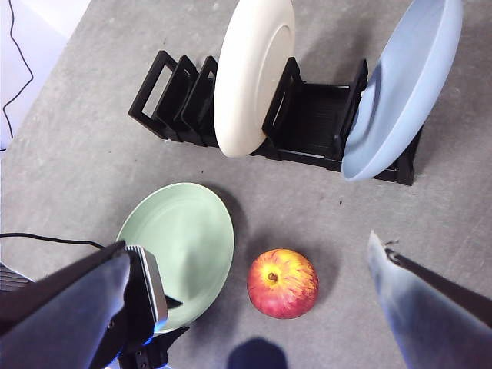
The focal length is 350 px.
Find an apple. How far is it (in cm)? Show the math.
Location: (282, 282)
Edge pixels: (247, 283), (318, 283)
Apparent size = 318 − 247 = 71 px
Actual size ≈ 7.4 cm
Distance from the camera = focal length × actual size ÷ apparent size = 350 × 7.4 ÷ 71 = 36.5 cm
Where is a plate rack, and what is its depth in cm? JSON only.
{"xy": [307, 124], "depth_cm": 47.3}
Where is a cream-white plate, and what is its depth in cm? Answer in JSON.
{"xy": [254, 73], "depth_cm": 33.7}
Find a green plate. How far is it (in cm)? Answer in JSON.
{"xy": [178, 242], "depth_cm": 49.4}
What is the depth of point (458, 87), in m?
0.407
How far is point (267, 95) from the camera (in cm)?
39.1
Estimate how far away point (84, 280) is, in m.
0.095
